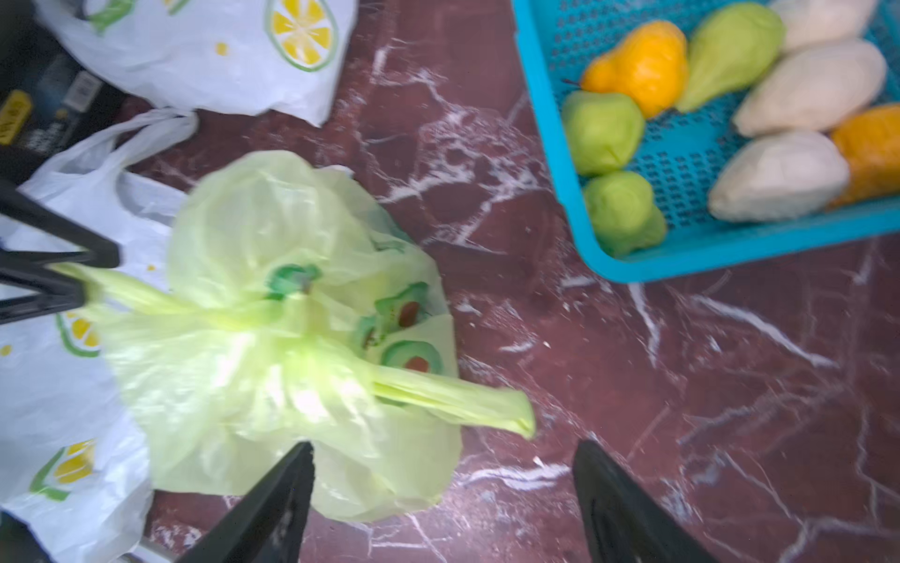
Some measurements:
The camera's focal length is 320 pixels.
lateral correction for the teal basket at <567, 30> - right 0.120 m
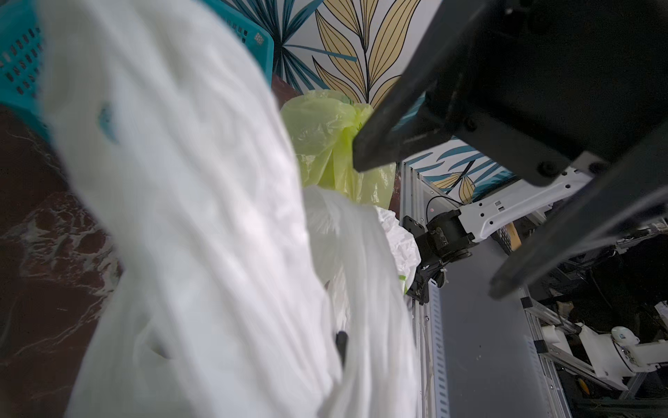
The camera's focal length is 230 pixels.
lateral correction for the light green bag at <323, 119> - left 0.013 m
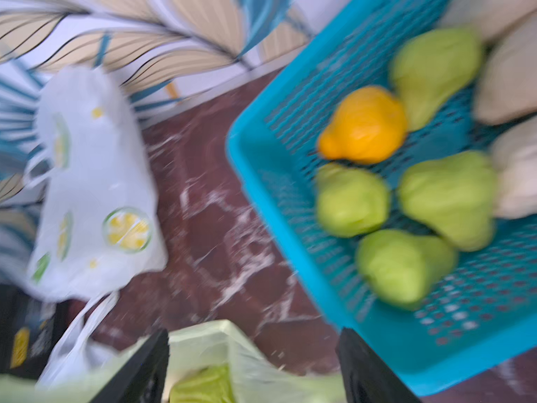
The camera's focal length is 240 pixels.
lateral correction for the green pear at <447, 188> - right 0.164 m
